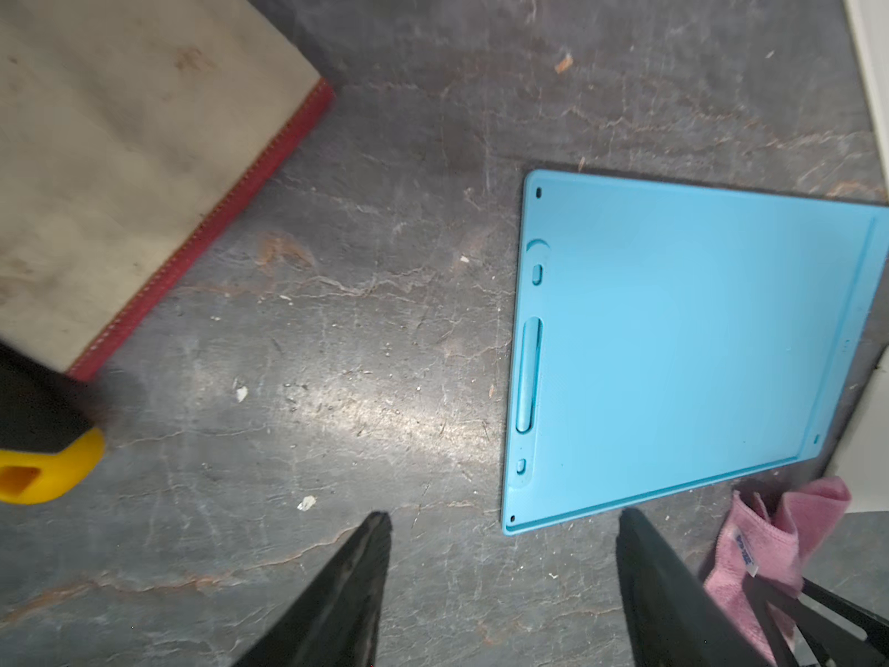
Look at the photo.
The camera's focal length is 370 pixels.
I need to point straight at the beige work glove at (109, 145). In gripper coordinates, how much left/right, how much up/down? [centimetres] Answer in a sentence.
Move the gripper 12.0 cm to the left and 8.3 cm up.

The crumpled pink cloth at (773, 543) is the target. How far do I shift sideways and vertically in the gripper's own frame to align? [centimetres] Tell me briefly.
You'd move 20.3 cm to the right and 17.0 cm down.

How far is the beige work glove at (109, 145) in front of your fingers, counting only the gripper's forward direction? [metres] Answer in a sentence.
Ignoring sideways offset, the beige work glove at (109, 145) is ahead of the fingertips along the approach axis by 0.063 m.

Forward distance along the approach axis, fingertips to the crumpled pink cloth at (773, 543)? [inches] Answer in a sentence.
The remaining forward travel before the fingers are even with the crumpled pink cloth at (773, 543) is 4.5 in.

